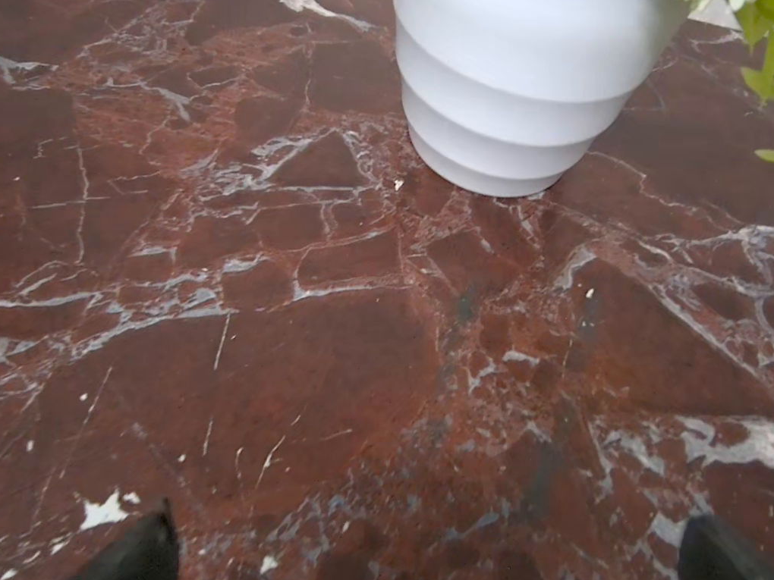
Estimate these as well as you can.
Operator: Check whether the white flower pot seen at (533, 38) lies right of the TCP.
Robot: yes
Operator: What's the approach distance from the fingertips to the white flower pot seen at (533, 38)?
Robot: 4.9 inches
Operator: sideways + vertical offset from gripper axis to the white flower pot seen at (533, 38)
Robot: 1.6 inches to the right, 2.7 inches up
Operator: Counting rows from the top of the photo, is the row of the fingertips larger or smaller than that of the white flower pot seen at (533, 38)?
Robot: larger
